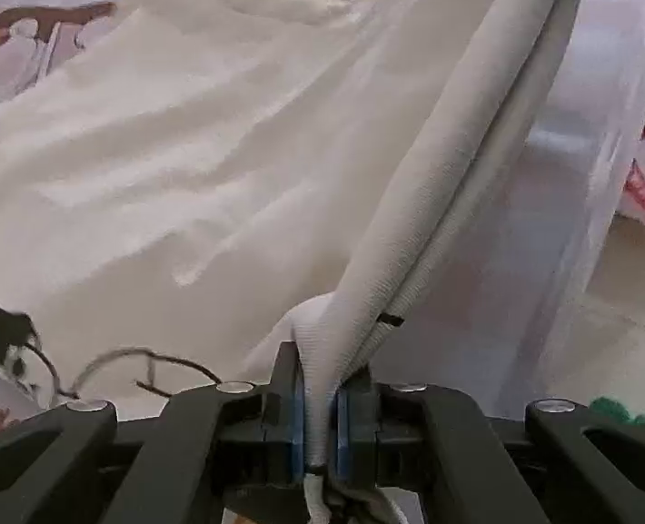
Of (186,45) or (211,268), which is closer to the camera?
(211,268)

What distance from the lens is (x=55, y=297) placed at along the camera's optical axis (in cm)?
26.1

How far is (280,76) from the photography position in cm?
28.0

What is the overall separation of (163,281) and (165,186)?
49 millimetres

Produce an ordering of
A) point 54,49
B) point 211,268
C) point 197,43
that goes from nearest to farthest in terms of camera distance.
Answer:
point 211,268 → point 197,43 → point 54,49

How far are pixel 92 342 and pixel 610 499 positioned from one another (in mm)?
210

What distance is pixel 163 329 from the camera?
0.752 feet

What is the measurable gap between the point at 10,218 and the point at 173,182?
9.4 centimetres

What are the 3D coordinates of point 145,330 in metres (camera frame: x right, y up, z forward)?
(-0.062, -0.025, 0.233)

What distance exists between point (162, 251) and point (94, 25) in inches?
9.14

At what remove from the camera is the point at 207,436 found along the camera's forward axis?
0.088m

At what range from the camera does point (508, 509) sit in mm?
69

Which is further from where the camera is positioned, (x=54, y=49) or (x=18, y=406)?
(x=54, y=49)

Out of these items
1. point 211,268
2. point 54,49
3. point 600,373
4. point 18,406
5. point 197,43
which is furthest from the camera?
point 600,373

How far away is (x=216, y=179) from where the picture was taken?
0.258 m

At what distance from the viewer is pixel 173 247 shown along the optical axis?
24.1 centimetres

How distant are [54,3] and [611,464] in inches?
18.57

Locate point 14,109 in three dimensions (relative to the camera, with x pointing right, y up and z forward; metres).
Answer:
(-0.167, 0.079, 0.334)

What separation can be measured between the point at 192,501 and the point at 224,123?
22.3 cm

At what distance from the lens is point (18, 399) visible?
0.889 ft

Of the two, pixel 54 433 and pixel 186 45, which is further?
pixel 186 45

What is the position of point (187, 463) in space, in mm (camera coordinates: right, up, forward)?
(-16, -25, 80)

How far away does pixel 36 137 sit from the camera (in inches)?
12.39
